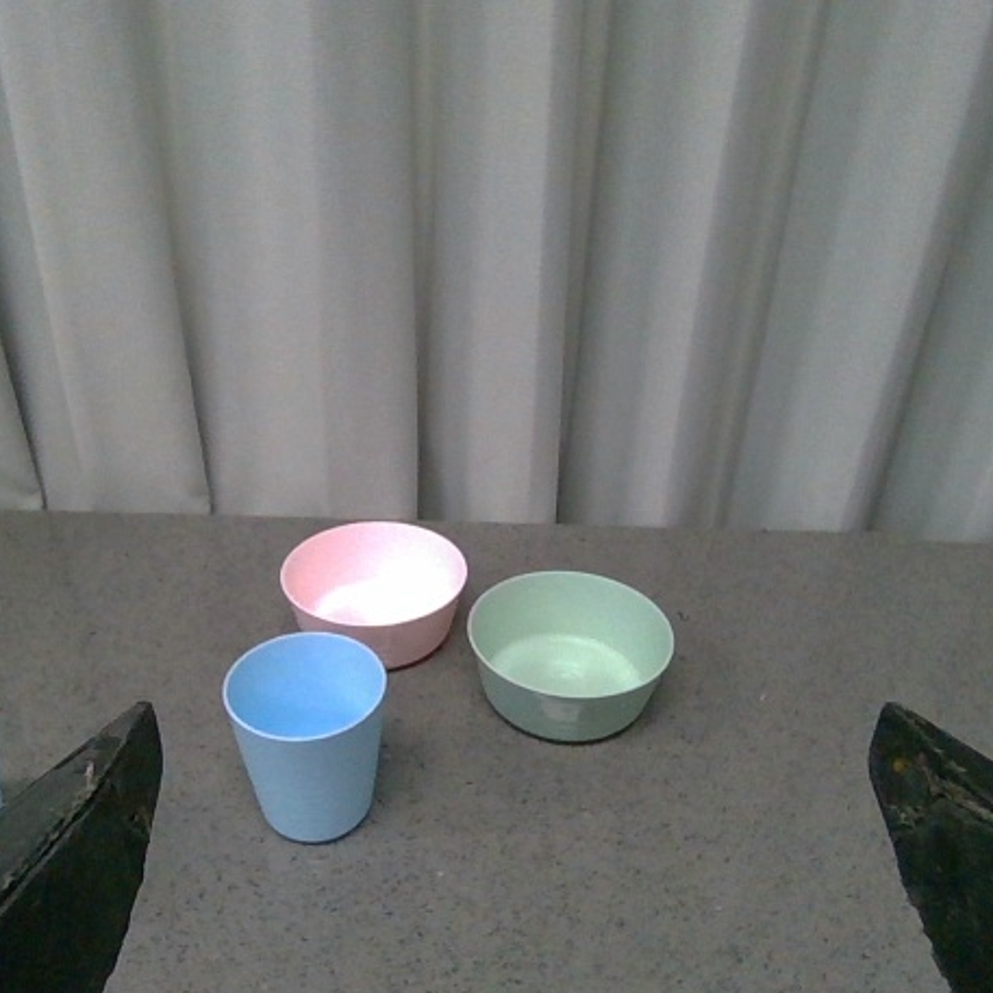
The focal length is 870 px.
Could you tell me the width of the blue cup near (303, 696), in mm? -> About 64 mm.
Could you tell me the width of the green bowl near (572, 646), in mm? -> About 113 mm.
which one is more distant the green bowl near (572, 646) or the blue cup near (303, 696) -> The more distant is the green bowl.
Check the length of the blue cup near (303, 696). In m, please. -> About 0.101 m, I think.
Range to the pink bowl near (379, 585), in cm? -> About 60.9 cm.
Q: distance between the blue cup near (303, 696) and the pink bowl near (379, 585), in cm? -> Straight line: 16.6 cm.
